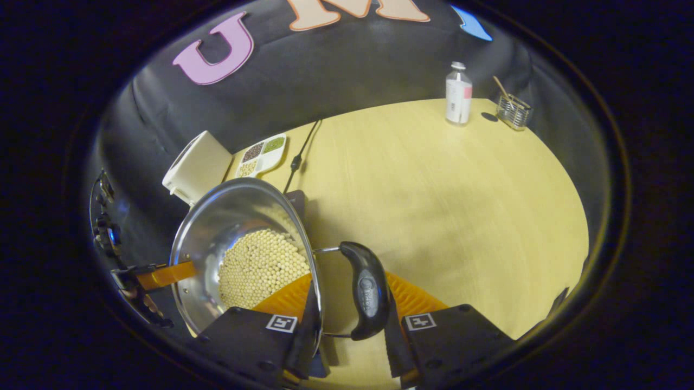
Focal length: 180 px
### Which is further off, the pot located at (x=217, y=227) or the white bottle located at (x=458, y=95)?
the white bottle

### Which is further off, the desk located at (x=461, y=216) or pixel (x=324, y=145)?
pixel (x=324, y=145)

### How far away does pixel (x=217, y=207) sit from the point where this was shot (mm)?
~200 millimetres

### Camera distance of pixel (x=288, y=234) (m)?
~0.209 metres

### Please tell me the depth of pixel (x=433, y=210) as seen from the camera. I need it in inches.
~9.5 inches

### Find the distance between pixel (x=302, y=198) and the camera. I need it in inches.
~9.6 inches

